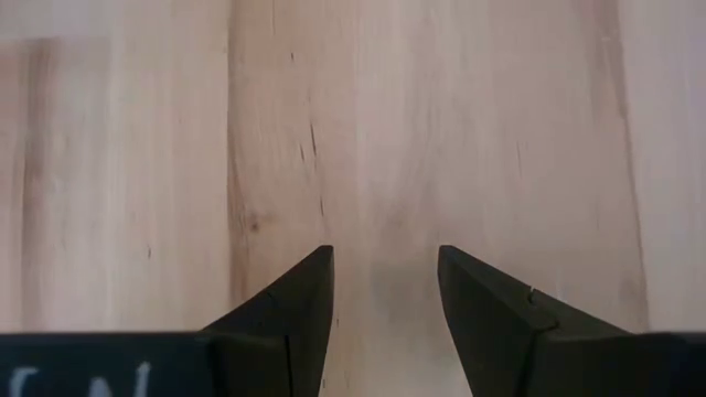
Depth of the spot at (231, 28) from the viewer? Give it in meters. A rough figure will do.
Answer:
0.13m.
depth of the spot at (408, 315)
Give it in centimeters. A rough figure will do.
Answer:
12cm.
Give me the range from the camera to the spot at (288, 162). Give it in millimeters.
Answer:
124mm.
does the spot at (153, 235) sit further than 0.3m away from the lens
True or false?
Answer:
False.
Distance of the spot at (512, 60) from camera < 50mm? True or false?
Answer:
False.
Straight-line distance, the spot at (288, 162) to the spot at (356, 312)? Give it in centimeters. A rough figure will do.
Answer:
6cm.
